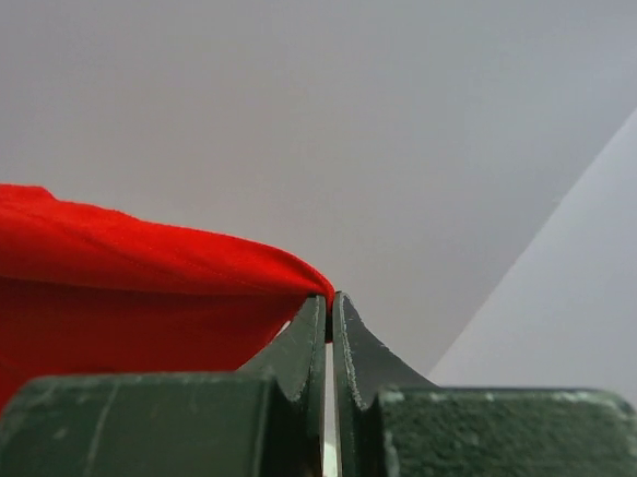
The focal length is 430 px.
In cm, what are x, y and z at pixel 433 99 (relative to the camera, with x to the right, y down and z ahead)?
(14.6, -17.6, 54.6)

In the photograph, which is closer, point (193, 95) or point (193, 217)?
point (193, 95)

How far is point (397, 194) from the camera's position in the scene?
611mm

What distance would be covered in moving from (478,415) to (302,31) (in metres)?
0.541

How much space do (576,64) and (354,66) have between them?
277 mm

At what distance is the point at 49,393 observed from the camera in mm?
34

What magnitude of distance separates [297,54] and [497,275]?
44.4 cm

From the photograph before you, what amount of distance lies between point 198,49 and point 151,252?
459mm

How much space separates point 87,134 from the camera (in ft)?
1.928

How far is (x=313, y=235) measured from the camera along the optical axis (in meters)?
0.653

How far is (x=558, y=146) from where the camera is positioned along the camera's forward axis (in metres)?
0.571

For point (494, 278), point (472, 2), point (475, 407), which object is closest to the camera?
point (475, 407)

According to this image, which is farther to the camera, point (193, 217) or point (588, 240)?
point (193, 217)

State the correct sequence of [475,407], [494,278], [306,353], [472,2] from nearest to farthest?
1. [475,407]
2. [306,353]
3. [472,2]
4. [494,278]

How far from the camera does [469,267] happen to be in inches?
26.27

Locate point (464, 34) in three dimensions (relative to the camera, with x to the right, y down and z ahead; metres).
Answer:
(0.174, -0.243, 0.508)

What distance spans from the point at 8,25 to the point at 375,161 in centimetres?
47.5

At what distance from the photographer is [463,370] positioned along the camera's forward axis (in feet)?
2.294

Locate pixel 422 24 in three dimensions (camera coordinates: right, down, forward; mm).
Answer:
(122, -251, 504)

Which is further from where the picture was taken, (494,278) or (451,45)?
(494,278)

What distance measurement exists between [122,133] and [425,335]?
0.567m

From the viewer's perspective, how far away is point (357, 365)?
8.4 cm

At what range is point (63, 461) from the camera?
0.100ft
